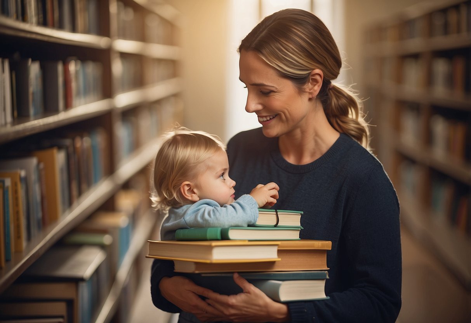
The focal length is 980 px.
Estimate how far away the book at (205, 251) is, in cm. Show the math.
Edges: (147, 251), (277, 251)
True size ≈ 22.1 cm
Apparent size = 277 − 147 = 130 px
Depth = focal length × true size ÷ apparent size = 980 × 22.1 ÷ 130 = 166.6 cm
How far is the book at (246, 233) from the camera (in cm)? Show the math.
Edges: (174, 234), (299, 233)
True size ≈ 21.7 cm
Apparent size = √((299 − 174)² + (234 − 233)²) = 125 px
Depth = focal length × true size ÷ apparent size = 980 × 21.7 ÷ 125 = 170.1 cm
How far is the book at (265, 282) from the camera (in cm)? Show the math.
Edges: (186, 276), (327, 272)
True size ≈ 25.0 cm
Apparent size = √((327 − 186)² + (276 − 272)²) = 141 px
Depth = focal length × true size ÷ apparent size = 980 × 25.0 ÷ 141 = 173.8 cm
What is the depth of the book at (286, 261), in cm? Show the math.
Edges: (173, 261), (326, 257)
True size ≈ 27.1 cm
Apparent size = √((326 − 173)² + (261 − 257)²) = 153 px
Depth = focal length × true size ÷ apparent size = 980 × 27.1 ÷ 153 = 173.6 cm
